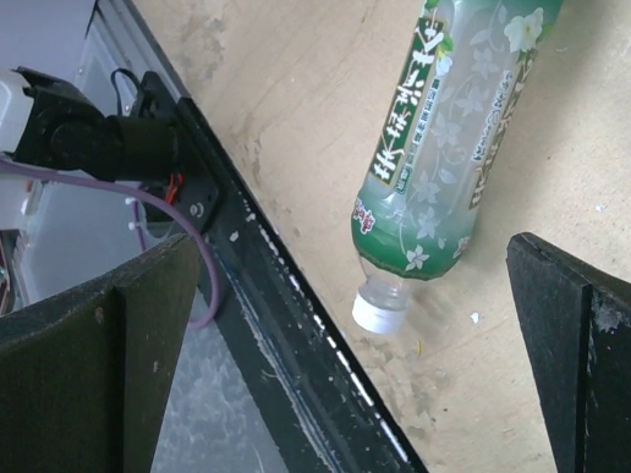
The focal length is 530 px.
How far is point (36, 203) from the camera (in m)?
0.884
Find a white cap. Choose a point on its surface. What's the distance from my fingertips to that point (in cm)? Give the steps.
Where the fingertips would meet: pixel (351, 243), depth ≈ 15.0 cm
White cap: pixel (380, 311), depth ≈ 29.3 cm
Forward = object depth - fingertip depth = 29.3 - 15.0 = 14.3 cm
Right of the fingertips ≈ 1.5 cm
Down from the fingertips ≈ 5.3 cm
Total distance = √(forward² + right² + down²) = √(14.3² + 1.5² + 5.3²) = 15.3 cm
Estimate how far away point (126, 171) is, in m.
0.483
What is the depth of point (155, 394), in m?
0.118
